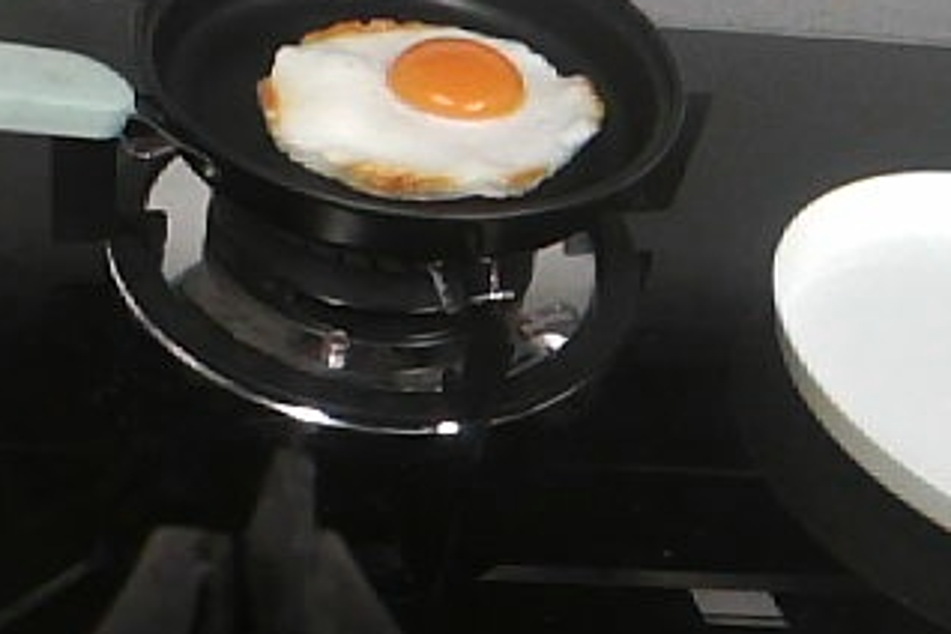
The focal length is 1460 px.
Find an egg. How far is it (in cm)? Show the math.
Location: (387, 106)
Opposite edges: (257, 93), (596, 131)
Size in pixels = √((596 - 257)² + (131 - 93)²) = 341 px
Physical size ≈ 10.3 cm
Depth = focal length × physical size / size in pixels = 1460 × 10.3 / 341 = 44.1 cm
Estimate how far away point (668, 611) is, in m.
0.393
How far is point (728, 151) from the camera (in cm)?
56.8
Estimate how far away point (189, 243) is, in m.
0.470
